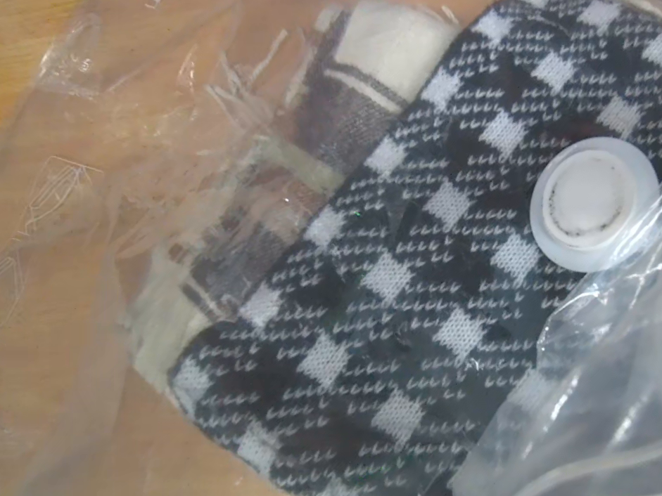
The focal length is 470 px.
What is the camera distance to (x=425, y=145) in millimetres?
203

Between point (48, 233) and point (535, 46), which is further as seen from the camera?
point (48, 233)

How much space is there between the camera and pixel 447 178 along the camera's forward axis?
19.5cm

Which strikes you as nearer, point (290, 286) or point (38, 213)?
point (290, 286)

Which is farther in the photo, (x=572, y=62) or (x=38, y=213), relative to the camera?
(x=38, y=213)

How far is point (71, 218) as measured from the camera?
353mm

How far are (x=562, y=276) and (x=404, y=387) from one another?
0.239ft

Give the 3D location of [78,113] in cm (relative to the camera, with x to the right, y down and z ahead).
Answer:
(-16.5, -8.4, 38.3)

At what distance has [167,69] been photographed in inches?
14.49

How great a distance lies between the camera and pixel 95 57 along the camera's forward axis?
39.7cm

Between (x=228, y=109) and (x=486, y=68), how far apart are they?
7.25 inches

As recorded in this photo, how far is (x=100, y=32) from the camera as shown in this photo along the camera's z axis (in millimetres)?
405

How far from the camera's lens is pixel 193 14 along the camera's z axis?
37.9 centimetres

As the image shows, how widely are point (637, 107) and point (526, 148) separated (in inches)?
1.94

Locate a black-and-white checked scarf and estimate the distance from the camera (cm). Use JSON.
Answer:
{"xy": [416, 239], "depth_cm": 19.1}

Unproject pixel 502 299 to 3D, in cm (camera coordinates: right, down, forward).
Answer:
(6.6, 1.9, 17.1)

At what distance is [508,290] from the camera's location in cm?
17.1

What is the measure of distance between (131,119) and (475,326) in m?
0.284
